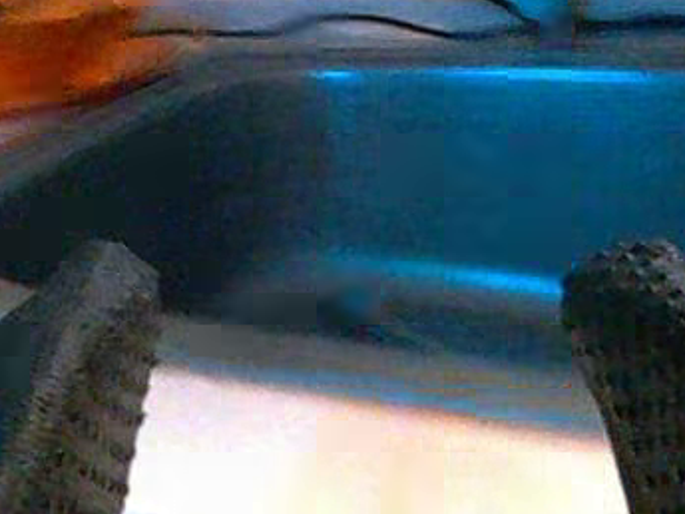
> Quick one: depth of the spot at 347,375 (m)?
I'd say 0.216 m.
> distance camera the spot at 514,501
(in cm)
About 17.2 cm.
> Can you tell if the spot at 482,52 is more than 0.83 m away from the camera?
no
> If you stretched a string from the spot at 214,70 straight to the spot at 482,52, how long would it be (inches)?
It's about 7.8 in.
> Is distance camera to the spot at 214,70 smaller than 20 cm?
no
